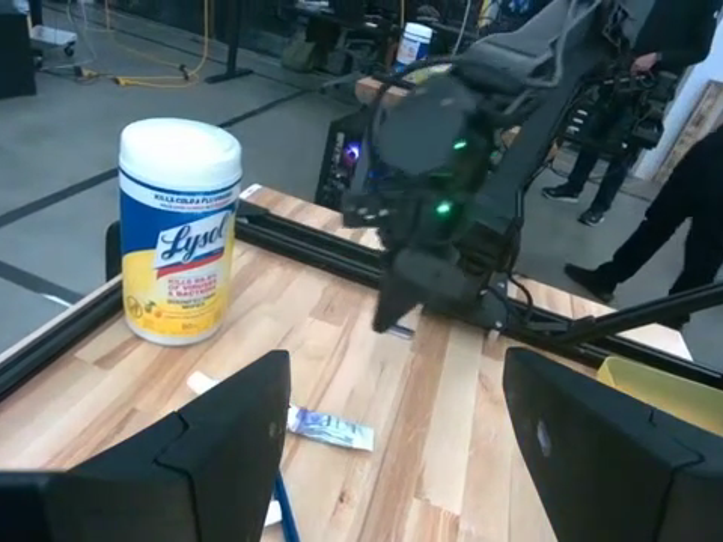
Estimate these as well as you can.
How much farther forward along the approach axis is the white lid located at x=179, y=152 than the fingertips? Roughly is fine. 13 in
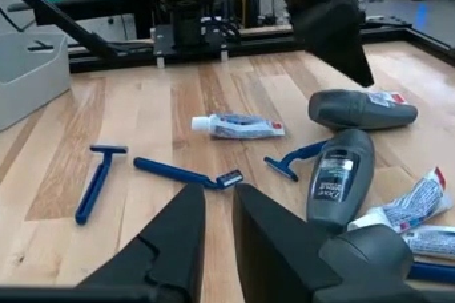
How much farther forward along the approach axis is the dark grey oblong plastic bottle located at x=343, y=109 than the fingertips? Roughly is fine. 13 in
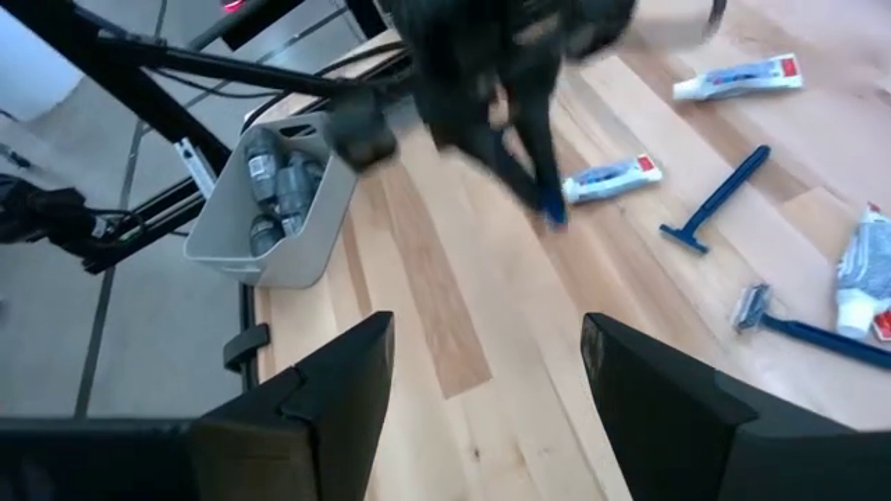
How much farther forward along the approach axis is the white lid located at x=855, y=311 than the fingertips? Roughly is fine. 6 in
